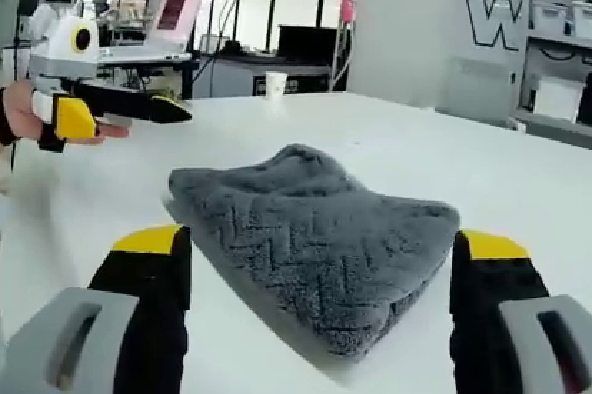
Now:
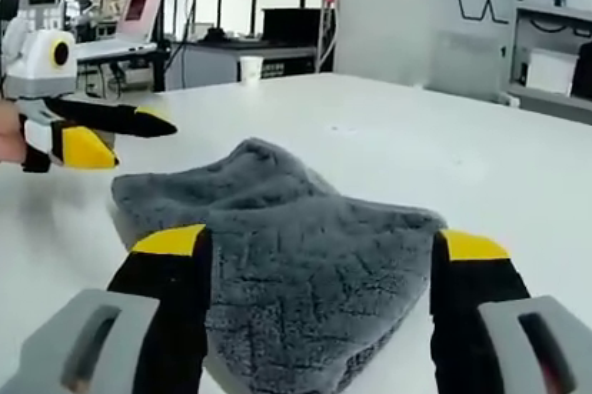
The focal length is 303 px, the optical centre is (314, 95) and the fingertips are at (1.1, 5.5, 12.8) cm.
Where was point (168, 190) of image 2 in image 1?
[227, 183]
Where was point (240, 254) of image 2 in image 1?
[307, 226]
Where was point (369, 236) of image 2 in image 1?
[402, 218]
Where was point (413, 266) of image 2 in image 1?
[437, 239]
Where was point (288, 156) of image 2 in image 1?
[330, 159]
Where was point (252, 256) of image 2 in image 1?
[316, 227]
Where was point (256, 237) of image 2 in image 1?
[317, 215]
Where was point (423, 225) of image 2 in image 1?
[441, 213]
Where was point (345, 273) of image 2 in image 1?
[387, 240]
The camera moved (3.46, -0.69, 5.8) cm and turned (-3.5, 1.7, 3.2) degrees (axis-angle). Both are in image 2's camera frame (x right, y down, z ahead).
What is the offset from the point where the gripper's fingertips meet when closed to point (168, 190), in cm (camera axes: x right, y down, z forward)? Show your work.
Same point in image 1: (227, 183)
Lens distortion: too large to triangulate
Estimated depth ≈ 22.5 cm
Right of the camera ≈ -12.3 cm
Down from the camera ≈ 8.0 cm
From the fingertips = (right, down, depth) - fingertips = (-12.3, 8.0, 22.5) - (1.1, 5.5, 12.8) = (-13.4, 2.5, 9.7) cm
Between the fingers? no
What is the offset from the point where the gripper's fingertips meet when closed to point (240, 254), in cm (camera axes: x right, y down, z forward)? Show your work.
Same point in image 1: (307, 226)
Lens distortion: too large to triangulate
Estimated depth ≈ 14.8 cm
Right of the camera ≈ -4.1 cm
Down from the camera ≈ 8.9 cm
From the fingertips = (right, down, depth) - fingertips = (-4.1, 8.9, 14.8) - (1.1, 5.5, 12.8) = (-5.2, 3.4, 2.0) cm
Between the fingers? no
